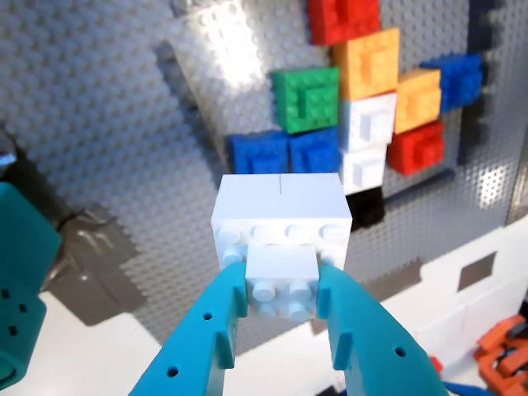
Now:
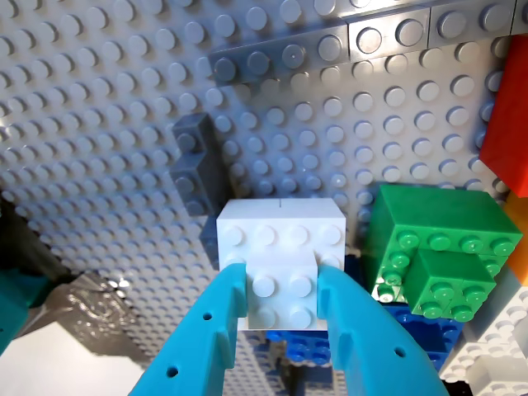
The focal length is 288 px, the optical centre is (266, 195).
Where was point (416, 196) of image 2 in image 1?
[295, 71]
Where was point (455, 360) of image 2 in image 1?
[347, 174]
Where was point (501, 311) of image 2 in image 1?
[352, 124]
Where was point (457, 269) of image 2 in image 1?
[320, 88]
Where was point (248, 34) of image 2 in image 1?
out of view
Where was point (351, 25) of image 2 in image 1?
out of view
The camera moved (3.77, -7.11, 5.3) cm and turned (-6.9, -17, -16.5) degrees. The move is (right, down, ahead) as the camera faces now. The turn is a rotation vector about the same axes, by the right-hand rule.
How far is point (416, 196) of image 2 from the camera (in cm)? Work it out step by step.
Match in image 1: (295, 71)
Lens distortion: small
Without the rotation = (295, 71) rotated by (6.9, 17, 16.5) degrees = (438, 42)
Parallax in y = 42 - 196 = -154 px
Pixels from centre = 42 - 195 = -153 px
Depth = (focal length * move down - pixels from centre * move ahead) / parallax = (288 * (-7.11) - (-153) * 5.3) / (-154) = (-2047.68 - (-810.9)) / (-154) = -1236.78 / (-154) = 8.0 cm
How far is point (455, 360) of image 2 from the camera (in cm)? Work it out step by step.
Match in image 1: (347, 174)
Lens distortion: small
Without the rotation = (347, 174) rotated by (6.9, 17, 16.5) degrees = (460, 175)
Parallax in y = 175 - 360 = -185 px
Pixels from centre = 175 - 195 = -20 px
Depth = (focal length * move down - pixels from centre * move ahead) / parallax = (288 * (-7.11) - (-20) * 5.3) / (-185) = (-2047.68 - (-106)) / (-185) = -1941.68 / (-185) = 10.5 cm
